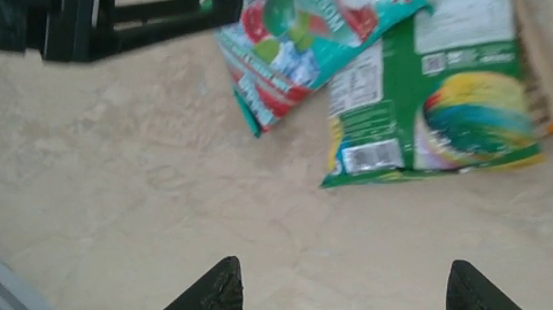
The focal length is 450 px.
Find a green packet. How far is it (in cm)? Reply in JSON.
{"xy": [430, 103], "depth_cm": 26.1}
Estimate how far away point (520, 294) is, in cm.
24.9
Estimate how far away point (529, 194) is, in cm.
26.3
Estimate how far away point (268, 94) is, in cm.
31.4
